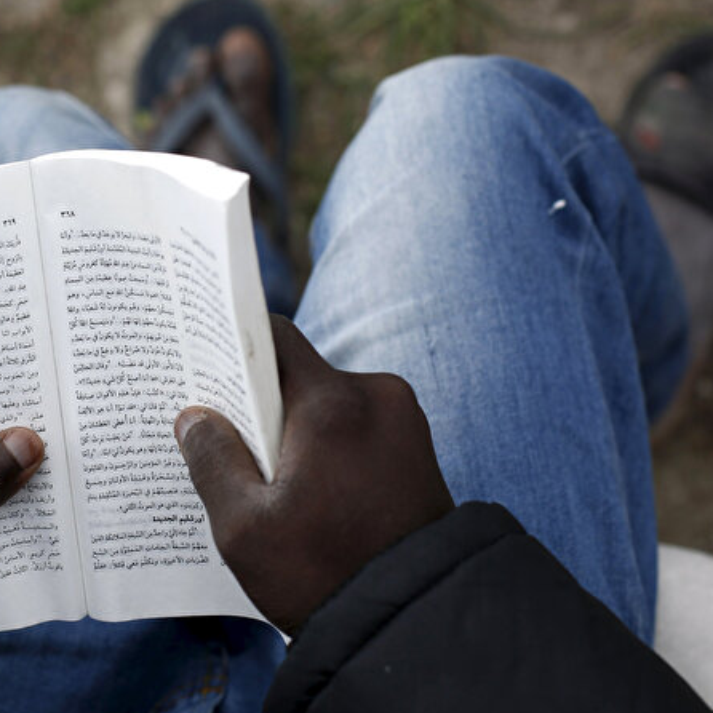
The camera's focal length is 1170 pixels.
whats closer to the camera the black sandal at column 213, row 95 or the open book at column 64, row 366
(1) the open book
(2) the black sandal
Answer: (1)
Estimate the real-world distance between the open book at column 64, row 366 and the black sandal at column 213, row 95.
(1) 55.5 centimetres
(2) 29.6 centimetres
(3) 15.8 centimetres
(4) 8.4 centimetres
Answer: (1)
